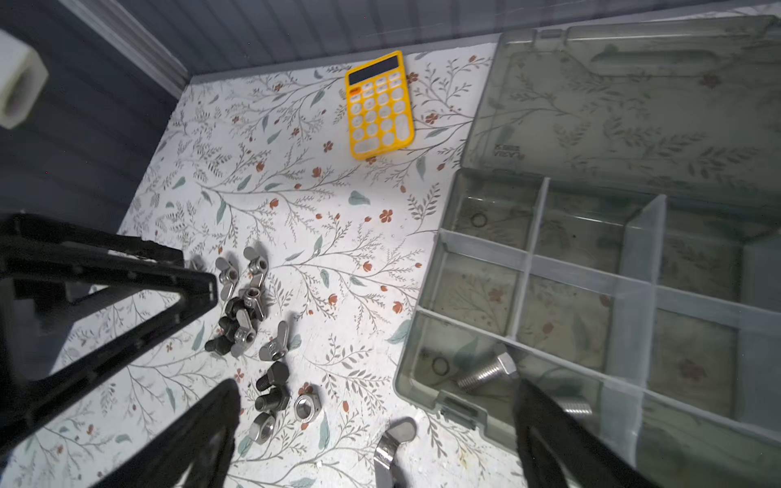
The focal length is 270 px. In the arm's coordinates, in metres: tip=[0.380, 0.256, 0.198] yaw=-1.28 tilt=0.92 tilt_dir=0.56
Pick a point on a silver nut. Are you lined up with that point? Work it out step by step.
Silver nut: at (261, 429)
Going straight down, the gripper lands at: (438, 373)
Error right in the image ~ -0.177 m
Error up in the image ~ -0.046 m
Image right, in the arm's axes = (cos(yaw), sin(yaw)) = (cos(-1.28), sin(-1.28)) = (0.287, -0.958)
Image up, in the arm's axes = (-sin(yaw), cos(yaw)) = (0.958, 0.287)
Move = error right * image right + error up * image up = -0.177 * (0.287, -0.958) + (-0.046) * (0.958, 0.287) = (-0.095, 0.156) m
New position = tip + move = (0.380, 0.256) + (-0.095, 0.156) = (0.285, 0.412) m
Distance to move = sqrt((-0.095)**2 + 0.156**2) = 0.183 m
Lined up (within 0.02 m)? 0.183 >= 0.02, so no
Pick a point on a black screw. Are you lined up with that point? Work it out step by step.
Black screw: at (275, 400)
Going straight down, the gripper lands at: (438, 373)
Error right in the image ~ -0.169 m
Error up in the image ~ -0.023 m
Image right, in the arm's axes = (cos(yaw), sin(yaw)) = (cos(-1.28), sin(-1.28)) = (0.287, -0.958)
Image up, in the arm's axes = (-sin(yaw), cos(yaw)) = (0.958, 0.287)
Move = error right * image right + error up * image up = -0.169 * (0.287, -0.958) + (-0.023) * (0.958, 0.287) = (-0.071, 0.155) m
New position = tip + move = (0.380, 0.256) + (-0.071, 0.155) = (0.309, 0.411) m
Distance to move = sqrt((-0.071)**2 + 0.155**2) = 0.170 m
Lined up (within 0.02 m)? 0.170 >= 0.02, so no
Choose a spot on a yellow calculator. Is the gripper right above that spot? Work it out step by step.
Yellow calculator: at (378, 94)
Going straight down, the gripper lands at: (438, 373)
Error right in the image ~ -0.045 m
Error up in the image ~ 0.323 m
Image right, in the arm's axes = (cos(yaw), sin(yaw)) = (cos(-1.28), sin(-1.28)) = (0.287, -0.958)
Image up, in the arm's axes = (-sin(yaw), cos(yaw)) = (0.958, 0.287)
Move = error right * image right + error up * image up = -0.045 * (0.287, -0.958) + 0.323 * (0.958, 0.287) = (0.297, 0.136) m
New position = tip + move = (0.380, 0.256) + (0.297, 0.136) = (0.677, 0.392) m
Distance to move = sqrt(0.297**2 + 0.136**2) = 0.327 m
Lined up (within 0.02 m)? 0.327 >= 0.02, so no
